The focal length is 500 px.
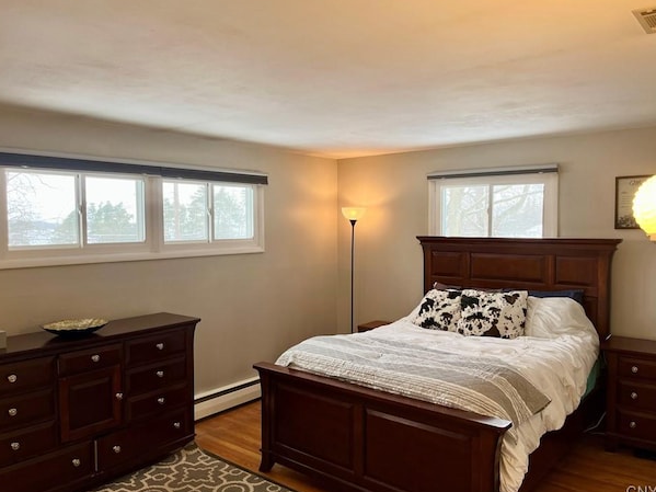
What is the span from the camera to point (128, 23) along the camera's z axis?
1766 mm

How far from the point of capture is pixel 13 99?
9.24ft

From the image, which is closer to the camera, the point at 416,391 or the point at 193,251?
the point at 416,391

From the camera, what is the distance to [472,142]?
447 cm

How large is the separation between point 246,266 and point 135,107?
186 cm

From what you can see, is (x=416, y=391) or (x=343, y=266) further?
(x=343, y=266)

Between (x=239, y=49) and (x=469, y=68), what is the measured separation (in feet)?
3.44

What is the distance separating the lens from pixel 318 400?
303cm

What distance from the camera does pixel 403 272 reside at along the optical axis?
199 inches

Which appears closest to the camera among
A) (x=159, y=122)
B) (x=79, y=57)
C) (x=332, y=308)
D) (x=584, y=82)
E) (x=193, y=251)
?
(x=79, y=57)

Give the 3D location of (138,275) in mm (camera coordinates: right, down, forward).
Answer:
(-1417, 221, 3742)

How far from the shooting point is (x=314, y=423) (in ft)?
10.0

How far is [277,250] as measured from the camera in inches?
191

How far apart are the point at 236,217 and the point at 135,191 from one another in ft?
3.25

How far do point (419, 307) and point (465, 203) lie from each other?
1171mm

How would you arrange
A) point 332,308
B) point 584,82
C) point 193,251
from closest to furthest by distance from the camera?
point 584,82 → point 193,251 → point 332,308

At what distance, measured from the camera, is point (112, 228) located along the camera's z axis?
364 centimetres

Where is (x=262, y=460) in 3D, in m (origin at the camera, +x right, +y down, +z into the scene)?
(-0.43, 1.40, 3.27)

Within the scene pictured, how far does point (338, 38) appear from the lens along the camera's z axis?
192 centimetres

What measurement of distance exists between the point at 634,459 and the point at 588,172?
212 centimetres

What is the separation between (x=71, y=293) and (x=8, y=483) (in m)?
1.18

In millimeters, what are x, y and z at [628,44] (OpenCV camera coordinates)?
(1203, -808, 2016)

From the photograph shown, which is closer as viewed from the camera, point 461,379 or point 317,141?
point 461,379
